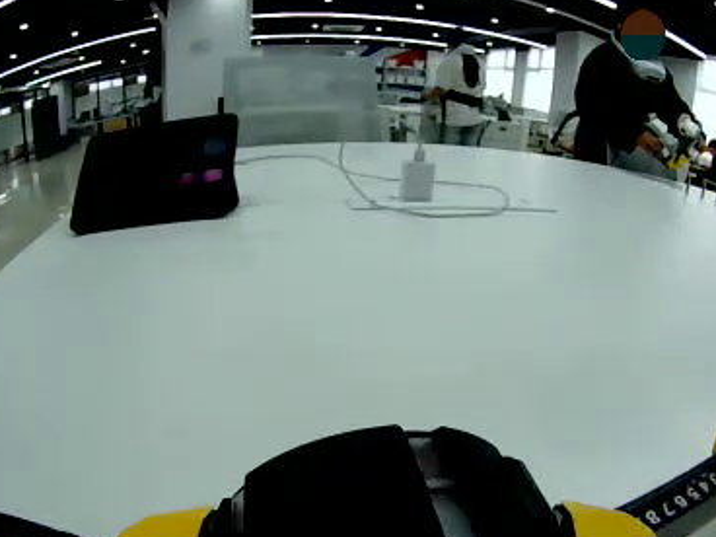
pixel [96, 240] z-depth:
44.4 cm
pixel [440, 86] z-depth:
264.7 cm
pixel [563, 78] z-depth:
533.2 cm
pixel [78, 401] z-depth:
19.8 cm
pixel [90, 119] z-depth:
464.2 cm
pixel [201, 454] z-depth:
17.3 cm
